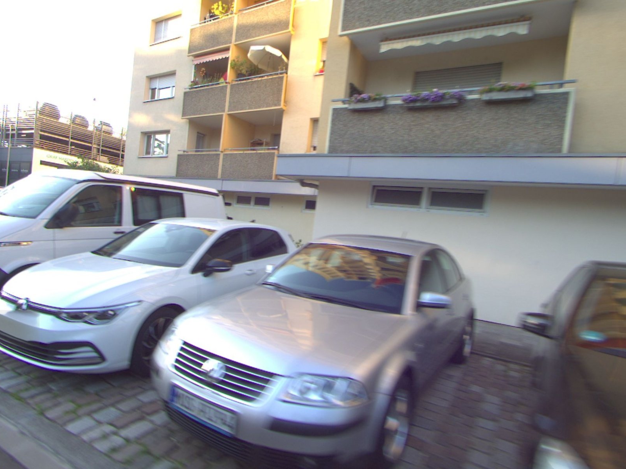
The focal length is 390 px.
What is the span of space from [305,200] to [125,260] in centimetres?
1050

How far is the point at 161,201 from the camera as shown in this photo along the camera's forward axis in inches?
252

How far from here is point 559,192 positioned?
23.3 ft

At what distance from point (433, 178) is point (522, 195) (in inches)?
65.5

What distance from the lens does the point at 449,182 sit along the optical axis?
7.31 metres

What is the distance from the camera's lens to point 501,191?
7.54 m

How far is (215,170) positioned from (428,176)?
10870 millimetres

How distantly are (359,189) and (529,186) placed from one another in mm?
3318

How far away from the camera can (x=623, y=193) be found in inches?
264

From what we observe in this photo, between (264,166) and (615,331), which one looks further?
(264,166)

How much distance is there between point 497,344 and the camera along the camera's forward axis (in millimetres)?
5916

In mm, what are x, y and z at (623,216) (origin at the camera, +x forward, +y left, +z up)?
(6675, -5142, 283)

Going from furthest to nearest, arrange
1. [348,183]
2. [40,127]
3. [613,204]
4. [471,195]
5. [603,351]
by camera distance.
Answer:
[40,127], [348,183], [471,195], [613,204], [603,351]

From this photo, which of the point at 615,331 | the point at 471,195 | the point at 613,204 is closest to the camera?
the point at 615,331

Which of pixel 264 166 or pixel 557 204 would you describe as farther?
pixel 264 166

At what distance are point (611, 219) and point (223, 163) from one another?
12.9 metres

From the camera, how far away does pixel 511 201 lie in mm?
7442

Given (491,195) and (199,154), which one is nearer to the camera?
(491,195)

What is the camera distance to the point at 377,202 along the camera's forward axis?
8.77m

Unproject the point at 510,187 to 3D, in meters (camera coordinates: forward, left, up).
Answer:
(7.46, -3.69, 0.84)

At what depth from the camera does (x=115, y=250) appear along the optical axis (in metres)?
4.64

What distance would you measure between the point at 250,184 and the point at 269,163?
3.48ft

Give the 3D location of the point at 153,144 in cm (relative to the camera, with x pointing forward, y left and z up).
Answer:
(1958, 819, 448)
